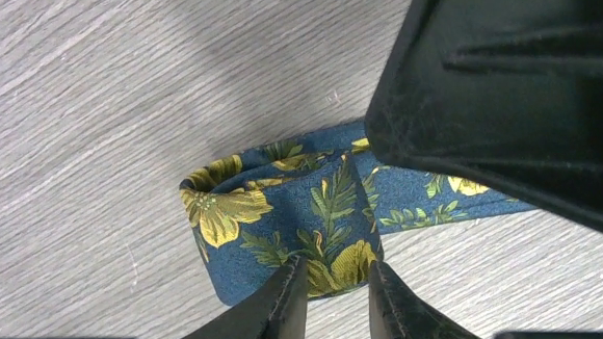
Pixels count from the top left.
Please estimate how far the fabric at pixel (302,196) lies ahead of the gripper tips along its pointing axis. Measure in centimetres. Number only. 1.0
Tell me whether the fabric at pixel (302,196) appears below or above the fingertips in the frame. above
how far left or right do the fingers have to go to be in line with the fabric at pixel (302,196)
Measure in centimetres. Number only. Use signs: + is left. +1.0
